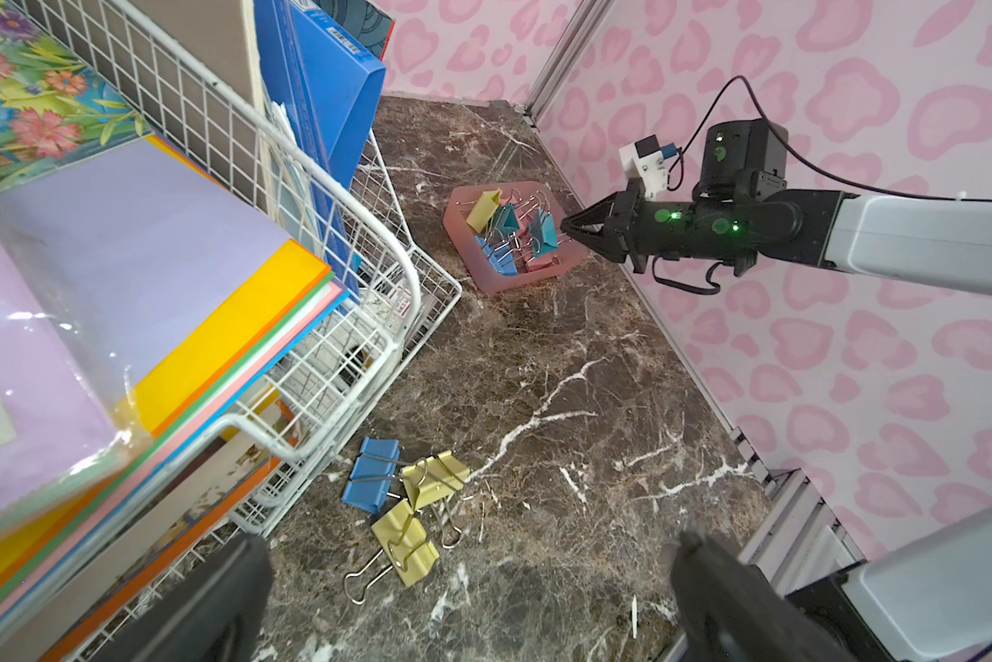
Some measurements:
the outer yellow clip at <405, 539> side relative to gripper (left/right): Left
gripper tip distance to the storage box at <489, 279>: 0.428 m
jaw tips to the blue binder clip at <373, 472> forward along the approach axis: 0.192 m
